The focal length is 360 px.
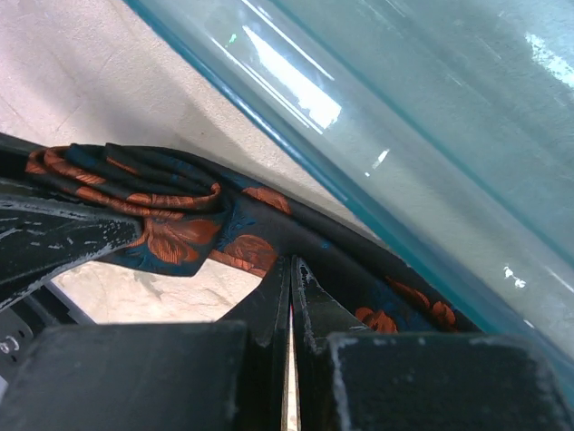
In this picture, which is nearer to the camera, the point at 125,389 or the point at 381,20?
the point at 125,389

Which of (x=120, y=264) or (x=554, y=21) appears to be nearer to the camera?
(x=554, y=21)

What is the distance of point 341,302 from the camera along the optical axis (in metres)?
0.140

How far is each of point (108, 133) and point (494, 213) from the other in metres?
0.169

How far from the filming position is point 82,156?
0.112 meters

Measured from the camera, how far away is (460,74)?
0.106 meters

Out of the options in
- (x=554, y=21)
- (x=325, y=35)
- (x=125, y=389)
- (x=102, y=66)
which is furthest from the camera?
(x=102, y=66)

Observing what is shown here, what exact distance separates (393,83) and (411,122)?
0.014m

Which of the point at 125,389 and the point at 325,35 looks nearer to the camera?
the point at 125,389

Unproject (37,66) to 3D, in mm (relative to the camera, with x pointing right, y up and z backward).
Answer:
(-122, 73, -176)

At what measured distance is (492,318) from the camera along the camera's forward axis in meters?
0.127

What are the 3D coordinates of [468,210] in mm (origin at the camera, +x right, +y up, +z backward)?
(61, 2, -118)

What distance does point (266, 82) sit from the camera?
131 mm

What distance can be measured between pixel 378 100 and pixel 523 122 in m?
0.044

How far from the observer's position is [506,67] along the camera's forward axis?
100 mm

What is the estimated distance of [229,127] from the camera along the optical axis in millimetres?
144

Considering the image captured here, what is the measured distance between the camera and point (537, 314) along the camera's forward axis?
0.397ft

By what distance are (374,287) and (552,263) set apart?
5.9cm

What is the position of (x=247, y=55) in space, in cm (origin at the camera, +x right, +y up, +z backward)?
(-1.5, 5.8, -13.1)

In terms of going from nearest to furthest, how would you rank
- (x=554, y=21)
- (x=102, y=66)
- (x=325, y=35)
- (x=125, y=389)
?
1. (x=125, y=389)
2. (x=554, y=21)
3. (x=325, y=35)
4. (x=102, y=66)

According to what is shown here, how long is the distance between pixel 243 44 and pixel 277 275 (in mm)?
84

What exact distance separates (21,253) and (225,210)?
6.4cm

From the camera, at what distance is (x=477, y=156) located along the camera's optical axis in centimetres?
11.2
